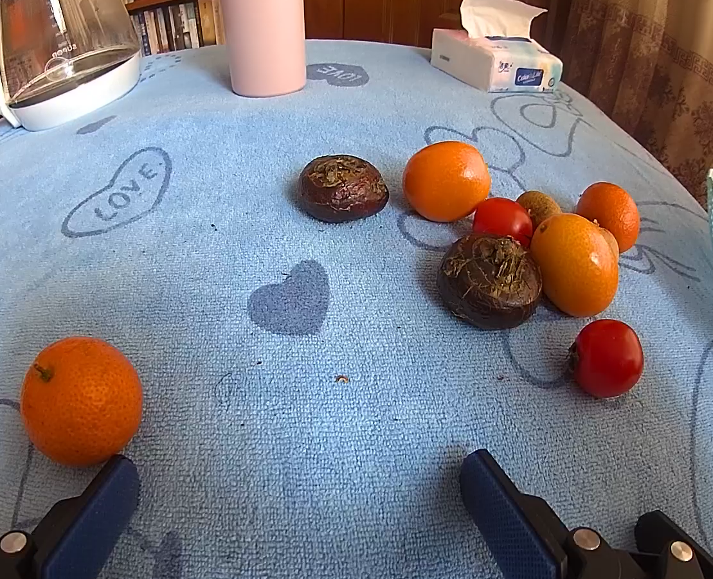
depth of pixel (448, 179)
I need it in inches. 7 in
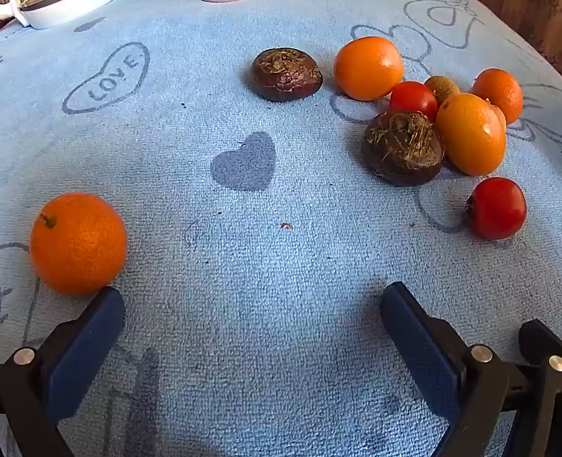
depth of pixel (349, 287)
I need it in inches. 5 in
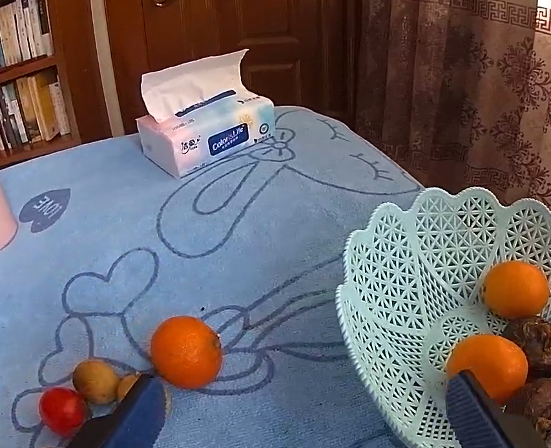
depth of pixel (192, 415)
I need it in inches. 7 in
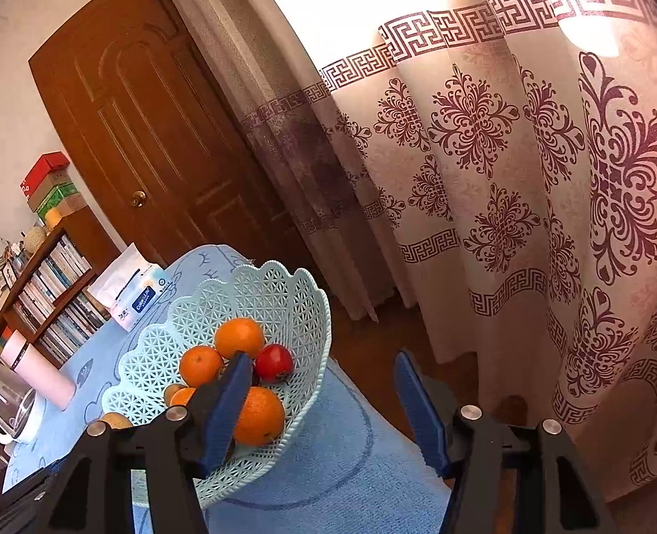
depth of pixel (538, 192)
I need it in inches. 12 in
